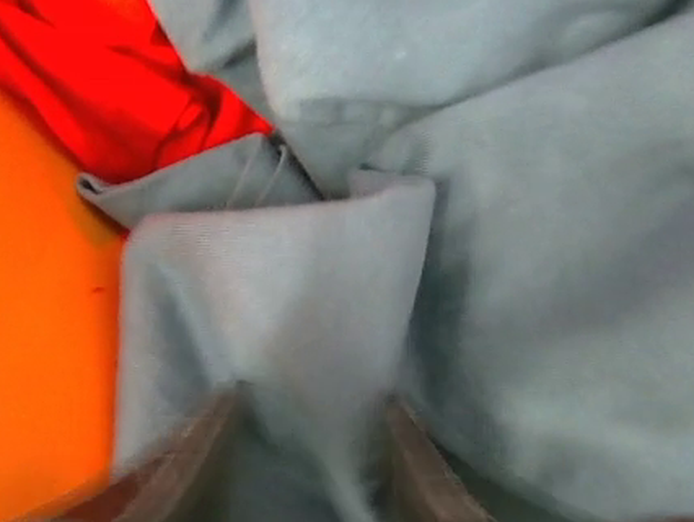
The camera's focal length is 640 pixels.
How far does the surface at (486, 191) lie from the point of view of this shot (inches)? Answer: 5.5
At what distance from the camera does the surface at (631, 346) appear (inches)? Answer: 5.2
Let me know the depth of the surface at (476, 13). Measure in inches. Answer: 5.1
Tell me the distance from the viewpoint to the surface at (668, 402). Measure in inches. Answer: 5.1
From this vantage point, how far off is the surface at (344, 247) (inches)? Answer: 5.2
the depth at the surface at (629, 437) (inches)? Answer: 5.2
